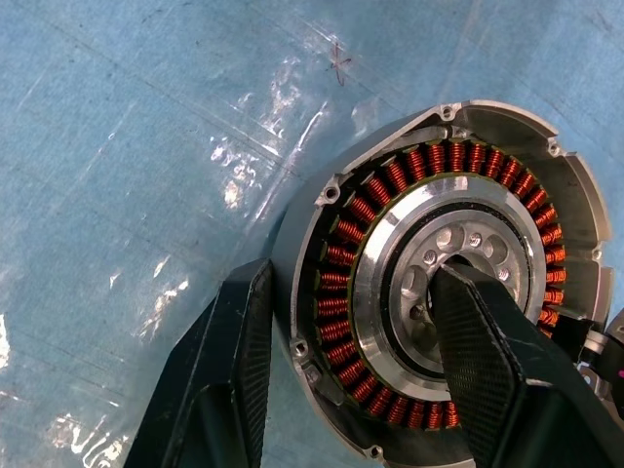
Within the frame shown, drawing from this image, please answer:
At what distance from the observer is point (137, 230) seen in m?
0.104

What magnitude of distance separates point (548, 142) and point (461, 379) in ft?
0.235

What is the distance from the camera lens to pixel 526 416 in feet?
0.197

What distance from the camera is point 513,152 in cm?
11.4

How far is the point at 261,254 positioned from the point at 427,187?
50 mm

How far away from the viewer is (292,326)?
3.52 inches

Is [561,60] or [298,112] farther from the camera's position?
[561,60]

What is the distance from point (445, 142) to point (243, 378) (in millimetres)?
75

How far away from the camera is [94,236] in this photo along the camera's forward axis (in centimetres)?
10.1

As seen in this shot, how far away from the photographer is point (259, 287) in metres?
0.086

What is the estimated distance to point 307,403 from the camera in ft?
0.377

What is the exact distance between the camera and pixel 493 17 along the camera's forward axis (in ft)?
0.457

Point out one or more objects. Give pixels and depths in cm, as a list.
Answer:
- motor housing [408, 283]: 9.7 cm

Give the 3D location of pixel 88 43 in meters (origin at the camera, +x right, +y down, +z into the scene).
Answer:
(-0.059, -0.051, 0.101)

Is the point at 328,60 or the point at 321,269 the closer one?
the point at 321,269

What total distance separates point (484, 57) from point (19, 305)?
0.165 meters

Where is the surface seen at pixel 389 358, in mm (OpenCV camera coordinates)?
(20, 31, 96)

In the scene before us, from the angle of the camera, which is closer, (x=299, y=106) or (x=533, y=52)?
(x=299, y=106)
